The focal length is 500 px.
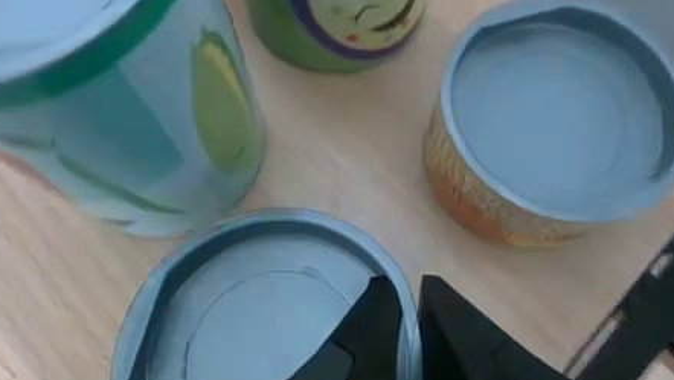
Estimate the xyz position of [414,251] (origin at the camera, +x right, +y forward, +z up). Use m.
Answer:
(0.047, 0.298, -0.037)

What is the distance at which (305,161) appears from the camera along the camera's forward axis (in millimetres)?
321

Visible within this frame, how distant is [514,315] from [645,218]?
0.331 ft

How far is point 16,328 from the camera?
0.290 m

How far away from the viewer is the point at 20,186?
1.054 feet

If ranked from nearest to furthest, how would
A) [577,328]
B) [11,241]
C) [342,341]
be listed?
[342,341] < [577,328] < [11,241]

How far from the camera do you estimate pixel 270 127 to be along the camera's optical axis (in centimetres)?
33.0

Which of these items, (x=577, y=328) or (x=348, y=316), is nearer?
(x=348, y=316)

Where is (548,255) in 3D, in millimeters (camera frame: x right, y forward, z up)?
(126, 292, -39)

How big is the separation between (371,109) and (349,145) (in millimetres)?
30

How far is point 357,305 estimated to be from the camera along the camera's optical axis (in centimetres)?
8.6

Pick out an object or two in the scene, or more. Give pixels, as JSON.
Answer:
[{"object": "low tin", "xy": [255, 321]}]

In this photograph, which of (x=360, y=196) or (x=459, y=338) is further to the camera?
(x=360, y=196)

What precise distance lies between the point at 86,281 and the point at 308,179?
0.148 meters

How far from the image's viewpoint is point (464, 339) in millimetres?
75

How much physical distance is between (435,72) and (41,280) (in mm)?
281

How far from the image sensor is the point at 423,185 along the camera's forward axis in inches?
12.28

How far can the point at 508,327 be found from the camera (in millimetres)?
279
